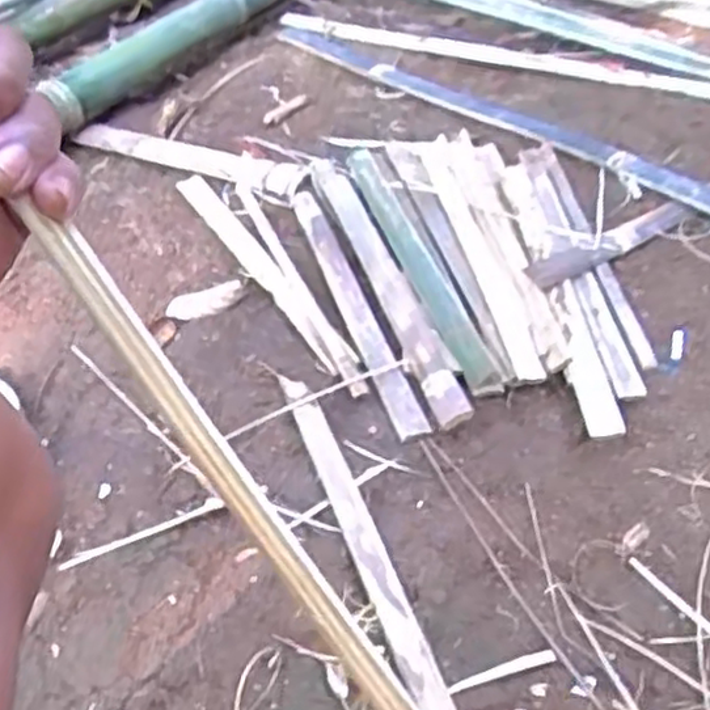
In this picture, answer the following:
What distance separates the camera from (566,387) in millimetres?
812

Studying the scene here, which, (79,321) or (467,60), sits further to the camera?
(467,60)

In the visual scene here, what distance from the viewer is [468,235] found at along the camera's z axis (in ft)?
3.11

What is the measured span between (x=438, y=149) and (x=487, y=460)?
18.54 inches

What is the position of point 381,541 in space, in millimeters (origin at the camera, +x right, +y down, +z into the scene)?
(21, 149, 680)

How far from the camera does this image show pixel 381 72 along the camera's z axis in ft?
4.04

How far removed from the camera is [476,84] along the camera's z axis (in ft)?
4.12

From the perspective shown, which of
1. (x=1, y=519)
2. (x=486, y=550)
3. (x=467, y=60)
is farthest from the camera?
(x=467, y=60)

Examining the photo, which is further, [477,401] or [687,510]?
[477,401]

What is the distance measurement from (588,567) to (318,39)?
3.233 ft

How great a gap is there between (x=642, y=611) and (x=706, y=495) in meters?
0.14

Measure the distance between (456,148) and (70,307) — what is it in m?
0.50

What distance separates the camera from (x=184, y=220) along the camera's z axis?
104.3 cm

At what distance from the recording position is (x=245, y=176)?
42.46 inches

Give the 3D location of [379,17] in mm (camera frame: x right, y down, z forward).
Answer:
(40, -555, 1412)

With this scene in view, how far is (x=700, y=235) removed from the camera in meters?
0.94

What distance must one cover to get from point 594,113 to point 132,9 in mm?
814

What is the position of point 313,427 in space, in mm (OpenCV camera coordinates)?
(-37, 65, 766)

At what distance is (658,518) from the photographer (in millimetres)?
716

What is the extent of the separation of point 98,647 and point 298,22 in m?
1.12

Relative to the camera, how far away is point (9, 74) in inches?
9.89

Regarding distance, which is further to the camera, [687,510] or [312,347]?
[312,347]

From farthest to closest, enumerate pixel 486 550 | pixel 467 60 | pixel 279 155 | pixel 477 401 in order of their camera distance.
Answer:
pixel 467 60 → pixel 279 155 → pixel 477 401 → pixel 486 550
